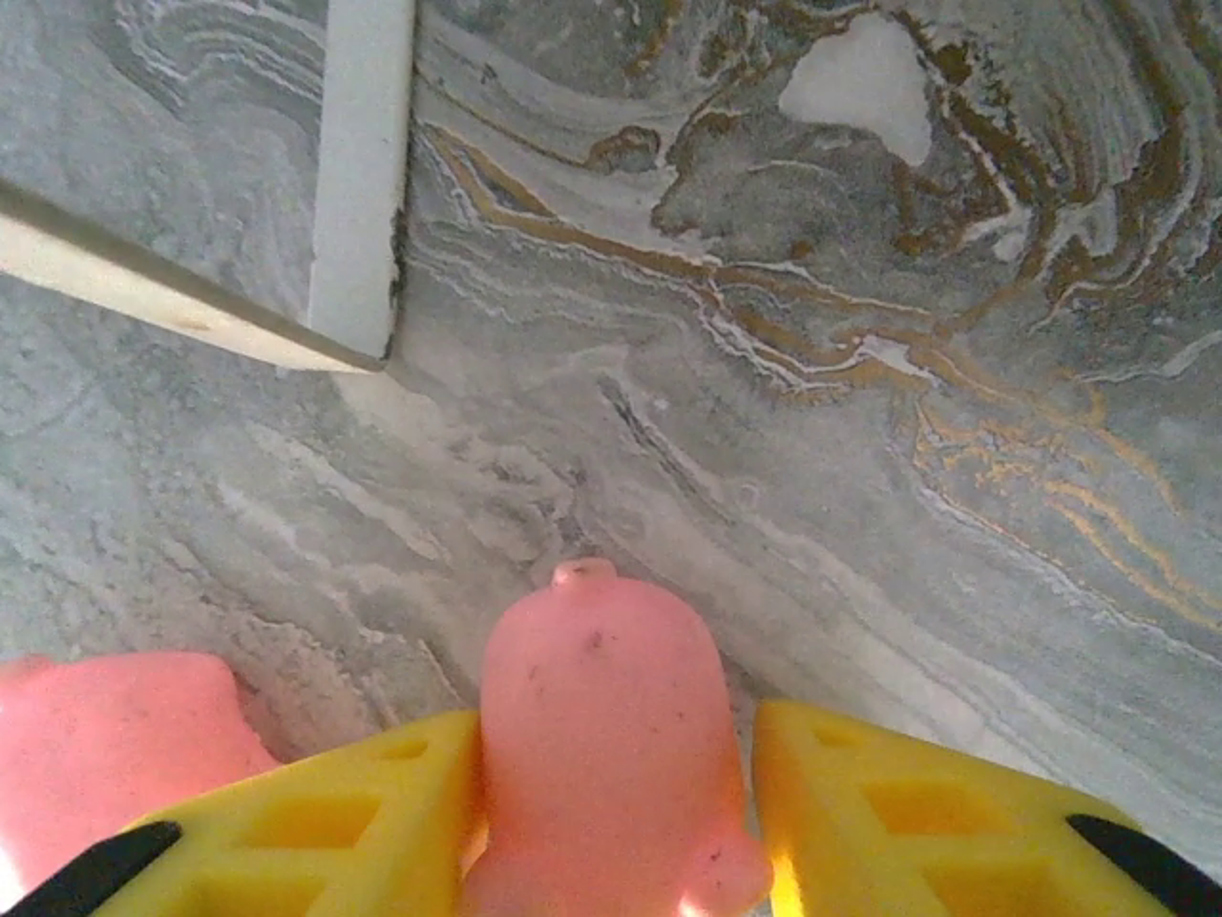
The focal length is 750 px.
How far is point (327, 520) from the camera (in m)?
0.104
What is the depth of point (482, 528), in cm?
10.4
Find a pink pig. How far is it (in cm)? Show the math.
Location: (602, 669)
Opposite edges: (482, 737), (737, 737)
Size in pixels = 737 - 482 = 255 px
Real size ≈ 2.8 cm
Depth = focal length · real size / size in pixels = 750 · 2.8 / 255 = 8.2 cm
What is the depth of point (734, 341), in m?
0.102
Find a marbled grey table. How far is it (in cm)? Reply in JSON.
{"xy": [900, 384], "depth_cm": 10.2}
